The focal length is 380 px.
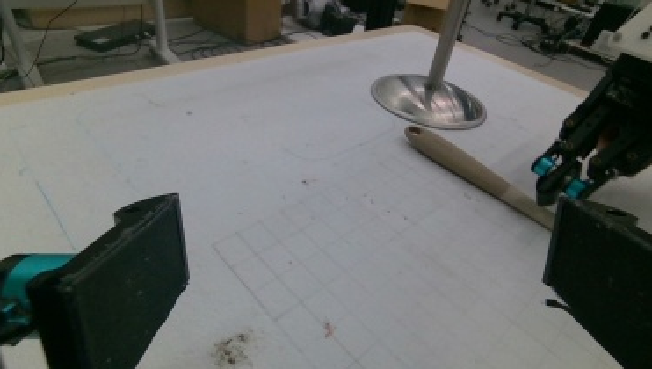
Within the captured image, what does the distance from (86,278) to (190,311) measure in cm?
17.3

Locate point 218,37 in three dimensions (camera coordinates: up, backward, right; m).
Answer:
(0.872, -2.261, -0.636)

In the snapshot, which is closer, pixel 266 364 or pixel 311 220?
pixel 266 364

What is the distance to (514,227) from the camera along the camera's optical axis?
1.045 ft

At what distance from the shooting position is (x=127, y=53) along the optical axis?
75.12 inches

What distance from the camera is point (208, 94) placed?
428mm

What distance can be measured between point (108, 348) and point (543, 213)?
35.3 centimetres

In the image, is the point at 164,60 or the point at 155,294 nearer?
the point at 155,294

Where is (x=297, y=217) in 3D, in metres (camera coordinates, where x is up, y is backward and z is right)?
(-0.025, -0.291, -0.021)

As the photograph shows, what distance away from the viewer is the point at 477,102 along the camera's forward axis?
49.4 cm

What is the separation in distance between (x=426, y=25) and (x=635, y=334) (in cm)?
301.2

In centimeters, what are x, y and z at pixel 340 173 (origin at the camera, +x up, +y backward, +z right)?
(1.0, -34.4, 1.3)

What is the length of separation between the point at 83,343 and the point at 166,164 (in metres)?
0.285

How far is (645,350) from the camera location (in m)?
0.064

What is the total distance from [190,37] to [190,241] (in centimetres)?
225.9

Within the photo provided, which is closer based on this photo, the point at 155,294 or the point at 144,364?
the point at 155,294

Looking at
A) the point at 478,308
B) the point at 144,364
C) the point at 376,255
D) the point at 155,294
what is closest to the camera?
the point at 155,294

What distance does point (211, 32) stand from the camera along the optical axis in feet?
7.603

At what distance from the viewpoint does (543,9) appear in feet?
12.153

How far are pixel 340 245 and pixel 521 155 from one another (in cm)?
26.1

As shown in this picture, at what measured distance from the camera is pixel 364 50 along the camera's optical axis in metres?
0.625

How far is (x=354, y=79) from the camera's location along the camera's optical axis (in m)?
0.518

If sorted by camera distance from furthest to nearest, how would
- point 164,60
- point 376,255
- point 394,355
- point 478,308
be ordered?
point 164,60, point 376,255, point 478,308, point 394,355
